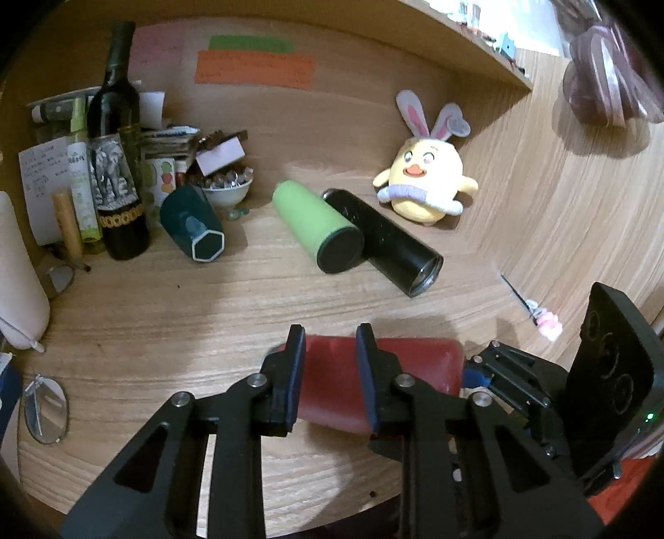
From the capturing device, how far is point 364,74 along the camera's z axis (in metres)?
0.39

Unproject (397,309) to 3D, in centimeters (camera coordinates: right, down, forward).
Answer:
(7.7, 4.9, 29.4)

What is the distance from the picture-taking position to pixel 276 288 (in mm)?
283

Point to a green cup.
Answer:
[318,228]

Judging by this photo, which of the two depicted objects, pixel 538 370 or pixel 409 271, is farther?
pixel 409 271

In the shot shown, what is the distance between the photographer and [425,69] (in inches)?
16.01

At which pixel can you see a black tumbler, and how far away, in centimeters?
[386,245], 30.9 centimeters

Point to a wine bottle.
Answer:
(118, 166)

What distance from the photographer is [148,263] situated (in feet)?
0.86

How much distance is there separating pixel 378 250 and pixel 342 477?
255 mm

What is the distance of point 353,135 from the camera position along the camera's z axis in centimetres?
47.7

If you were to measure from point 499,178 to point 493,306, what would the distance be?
0.25m

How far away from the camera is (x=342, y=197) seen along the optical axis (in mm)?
376

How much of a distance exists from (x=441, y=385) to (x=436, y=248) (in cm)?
38.4

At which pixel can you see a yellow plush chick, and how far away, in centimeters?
[425,183], 43.4 centimeters

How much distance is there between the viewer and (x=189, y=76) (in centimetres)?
28.6

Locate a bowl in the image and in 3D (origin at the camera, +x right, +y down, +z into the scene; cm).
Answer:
(226,191), at (-15.9, -11.7, 34.8)

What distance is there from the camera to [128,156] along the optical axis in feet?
0.64

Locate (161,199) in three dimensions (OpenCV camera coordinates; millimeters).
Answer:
(-252, -102, 303)

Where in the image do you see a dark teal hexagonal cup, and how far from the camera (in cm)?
[193,228], 25.7 cm

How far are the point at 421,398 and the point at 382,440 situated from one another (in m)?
0.05

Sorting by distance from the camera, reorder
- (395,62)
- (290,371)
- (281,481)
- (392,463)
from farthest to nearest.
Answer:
1. (395,62)
2. (392,463)
3. (281,481)
4. (290,371)

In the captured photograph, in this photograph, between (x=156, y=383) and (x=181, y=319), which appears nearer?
(x=156, y=383)
